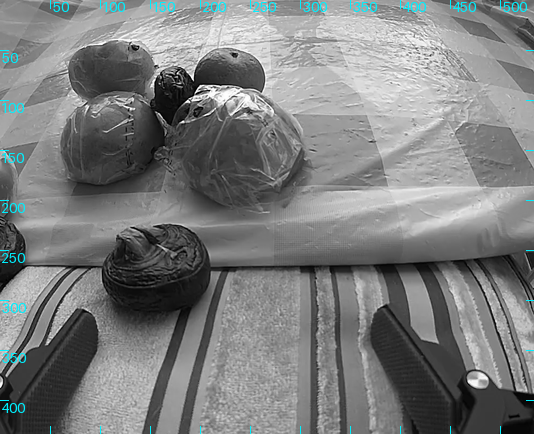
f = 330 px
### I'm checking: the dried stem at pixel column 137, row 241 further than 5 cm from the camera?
yes

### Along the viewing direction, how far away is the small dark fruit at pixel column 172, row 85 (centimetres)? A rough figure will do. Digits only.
16

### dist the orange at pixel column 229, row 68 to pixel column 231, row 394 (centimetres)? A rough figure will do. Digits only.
16

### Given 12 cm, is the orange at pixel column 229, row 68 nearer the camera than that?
no

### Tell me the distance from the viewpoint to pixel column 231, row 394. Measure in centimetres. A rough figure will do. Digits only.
9

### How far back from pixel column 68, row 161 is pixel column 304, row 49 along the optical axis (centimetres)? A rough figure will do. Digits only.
8

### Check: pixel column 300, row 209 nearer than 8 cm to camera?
no

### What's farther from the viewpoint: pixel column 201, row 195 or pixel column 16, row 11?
pixel column 16, row 11

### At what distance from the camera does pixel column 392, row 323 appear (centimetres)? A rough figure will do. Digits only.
10

